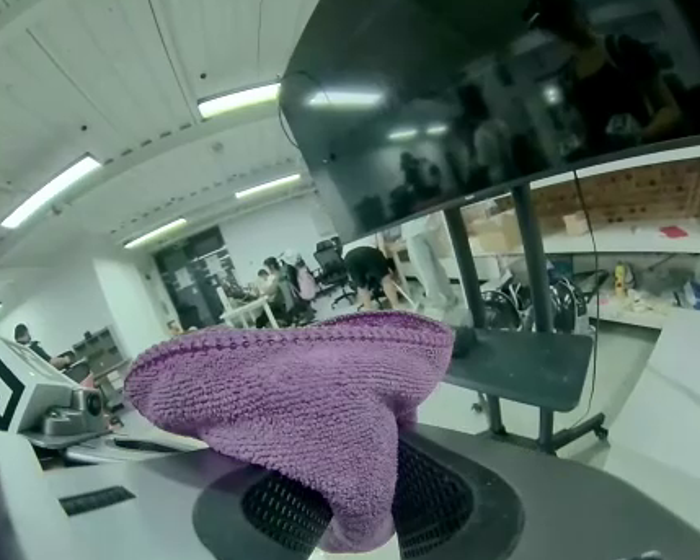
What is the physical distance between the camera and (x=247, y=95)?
73.04 inches

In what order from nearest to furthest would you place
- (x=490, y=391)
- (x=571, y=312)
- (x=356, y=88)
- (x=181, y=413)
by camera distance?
1. (x=181, y=413)
2. (x=490, y=391)
3. (x=356, y=88)
4. (x=571, y=312)

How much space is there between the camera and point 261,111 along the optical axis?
256.0 centimetres

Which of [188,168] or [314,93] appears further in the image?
[188,168]

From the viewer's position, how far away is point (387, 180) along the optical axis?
67.7 cm

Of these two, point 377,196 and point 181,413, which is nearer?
point 181,413

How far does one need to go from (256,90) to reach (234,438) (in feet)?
8.485

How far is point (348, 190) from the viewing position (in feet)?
2.775

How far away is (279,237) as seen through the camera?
494.3 centimetres

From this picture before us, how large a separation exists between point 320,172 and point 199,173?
11.872 ft

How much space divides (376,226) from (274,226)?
4501 mm

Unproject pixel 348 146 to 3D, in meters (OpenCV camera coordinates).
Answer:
(-0.009, -0.428, 0.745)

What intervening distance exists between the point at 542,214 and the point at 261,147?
3.798 meters

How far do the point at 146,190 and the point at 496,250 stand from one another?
454.7cm

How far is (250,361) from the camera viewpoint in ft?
0.253

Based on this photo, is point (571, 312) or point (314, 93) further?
point (571, 312)

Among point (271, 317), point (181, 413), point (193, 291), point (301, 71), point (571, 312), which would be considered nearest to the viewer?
point (181, 413)

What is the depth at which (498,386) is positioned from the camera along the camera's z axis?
457 mm

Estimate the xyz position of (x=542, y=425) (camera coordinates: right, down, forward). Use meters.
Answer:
(0.656, 0.493, 0.624)

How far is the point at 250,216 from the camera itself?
4.776 meters

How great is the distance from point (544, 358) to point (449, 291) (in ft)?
7.454

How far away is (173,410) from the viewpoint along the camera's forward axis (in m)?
0.067

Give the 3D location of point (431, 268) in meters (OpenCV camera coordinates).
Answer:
(0.844, -0.124, 2.486)
